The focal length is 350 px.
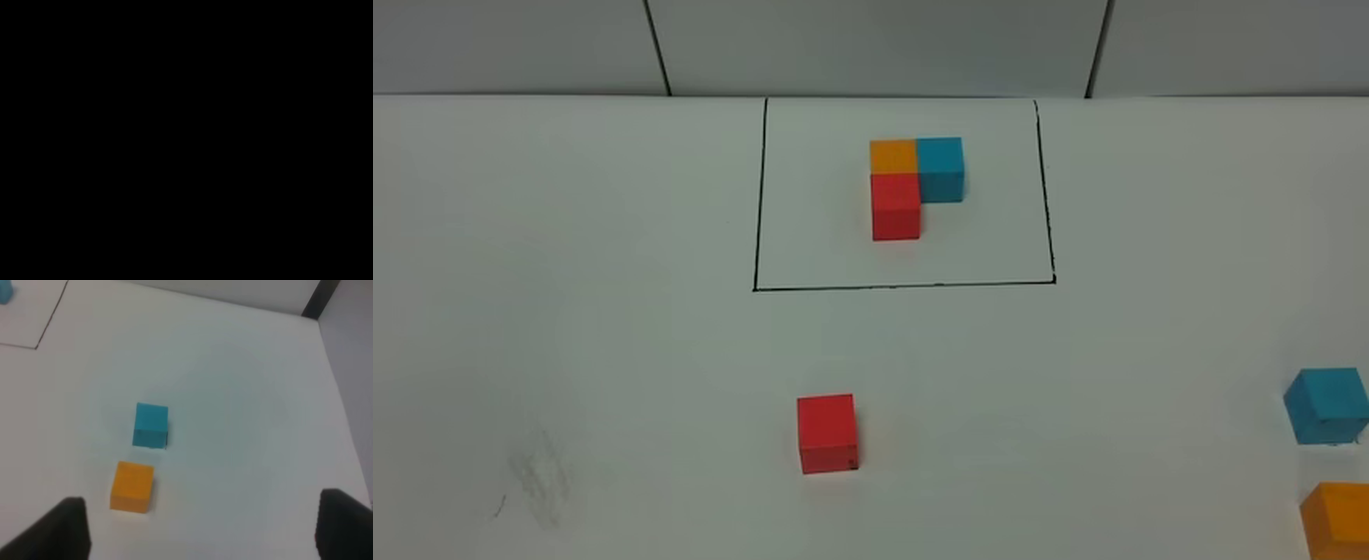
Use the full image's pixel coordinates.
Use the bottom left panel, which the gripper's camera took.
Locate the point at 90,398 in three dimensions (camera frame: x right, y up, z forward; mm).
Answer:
(-130, 33, 483)

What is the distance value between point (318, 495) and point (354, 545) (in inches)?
15.00

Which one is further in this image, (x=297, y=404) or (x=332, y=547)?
(x=297, y=404)

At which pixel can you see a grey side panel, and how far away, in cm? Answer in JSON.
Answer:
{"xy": [349, 350], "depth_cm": 56.8}

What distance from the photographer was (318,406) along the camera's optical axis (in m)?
0.55

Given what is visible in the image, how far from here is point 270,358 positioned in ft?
1.98

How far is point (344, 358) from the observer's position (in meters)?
0.58

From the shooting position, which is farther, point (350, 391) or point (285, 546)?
point (350, 391)

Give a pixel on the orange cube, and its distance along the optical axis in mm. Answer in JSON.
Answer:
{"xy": [132, 486], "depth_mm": 374}

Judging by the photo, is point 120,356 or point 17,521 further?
point 120,356

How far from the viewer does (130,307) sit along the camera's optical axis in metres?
0.62

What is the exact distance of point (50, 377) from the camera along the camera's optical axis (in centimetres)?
49.3

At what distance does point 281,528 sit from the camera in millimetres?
414

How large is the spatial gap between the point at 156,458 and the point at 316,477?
21.3cm

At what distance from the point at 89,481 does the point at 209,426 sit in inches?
7.00

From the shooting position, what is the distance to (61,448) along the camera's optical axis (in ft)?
1.40

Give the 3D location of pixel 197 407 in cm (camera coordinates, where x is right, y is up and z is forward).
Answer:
(1.8, 2.2, 50.9)

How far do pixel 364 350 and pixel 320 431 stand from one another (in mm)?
140

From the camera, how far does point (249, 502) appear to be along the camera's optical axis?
429 mm
